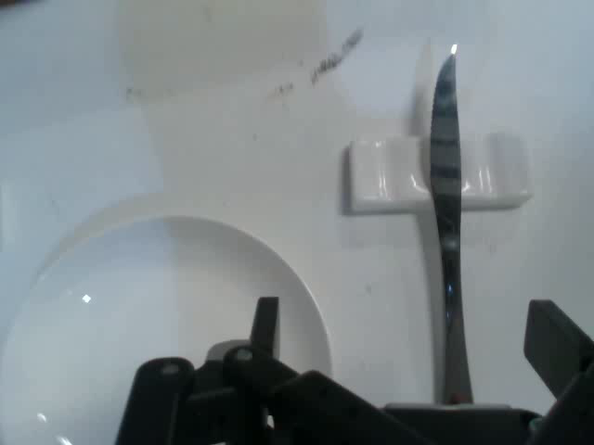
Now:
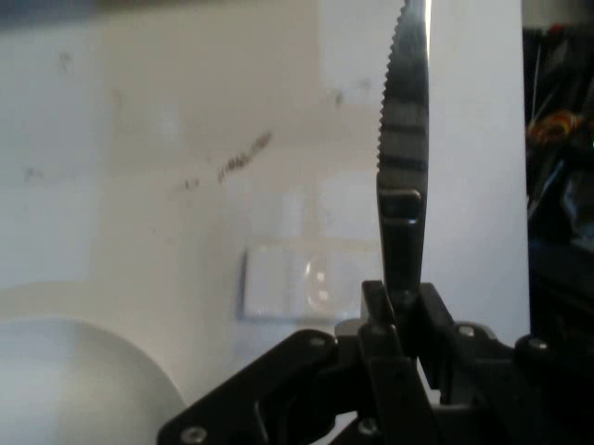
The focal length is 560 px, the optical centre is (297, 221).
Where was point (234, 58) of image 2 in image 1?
out of view
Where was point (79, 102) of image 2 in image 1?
[169, 20]
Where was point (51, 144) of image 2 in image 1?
[147, 63]
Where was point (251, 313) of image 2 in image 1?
[360, 205]
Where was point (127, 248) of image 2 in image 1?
[231, 157]
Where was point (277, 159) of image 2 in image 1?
[370, 56]
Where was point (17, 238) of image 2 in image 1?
[126, 156]
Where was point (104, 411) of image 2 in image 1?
[228, 309]
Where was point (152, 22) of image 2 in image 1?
out of view
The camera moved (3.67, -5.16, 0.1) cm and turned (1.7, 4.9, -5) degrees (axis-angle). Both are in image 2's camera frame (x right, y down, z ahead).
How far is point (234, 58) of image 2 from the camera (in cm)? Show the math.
Match in image 1: out of view, so can't triangulate
Depth: about 37.3 cm
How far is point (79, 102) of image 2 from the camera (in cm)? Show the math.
Match in image 1: (169, 20)
Lens distortion: small
Without the rotation = (169, 20) rotated by (-1.7, -4.9, 5) degrees = (137, 22)
Shift in y = 22 - 102 = -80 px
Pixels from centre = 22 - 221 = -199 px
Depth = (focal length * move down - pixels from centre * move ahead) / shift = (560 * (-5.16) - (-199) * 0.1) / (-80) = (-2889.6 - (-19.9)) / (-80) = -2869.7 / (-80) = 35.9 cm
